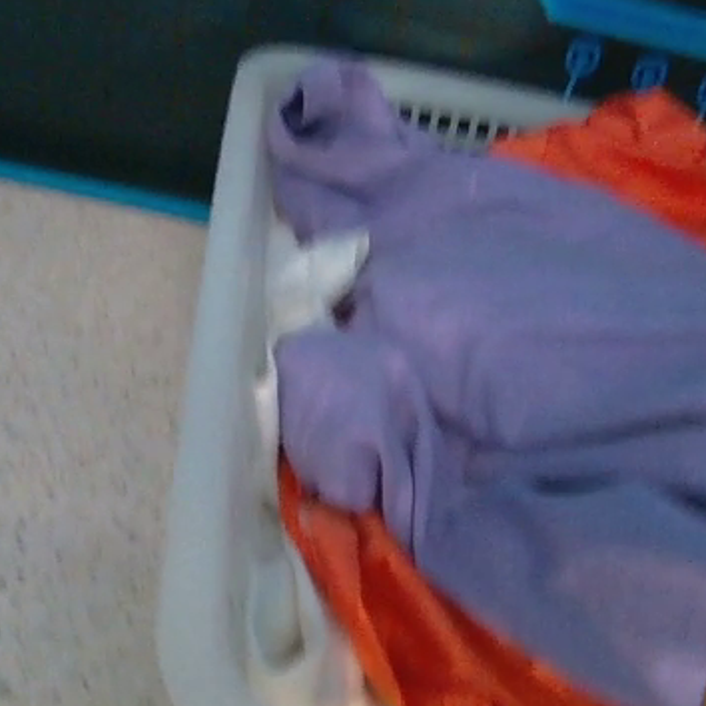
For reaching the orange-red t-shirt at pixel (651, 160), does the white basket at pixel (198, 509) go up or down in the picture? -> Up
Along the image's horizontal axis, which side of the jaws does the white basket at pixel (198, 509) fall on? -> Left
would sliding the gripper to the right take it further from the orange-red t-shirt at pixel (651, 160)? True or false? -> False
In camera depth, does carrying the white basket at pixel (198, 509) to the orange-red t-shirt at pixel (651, 160) take it farther from the lens or closer to the lens? -> Farther
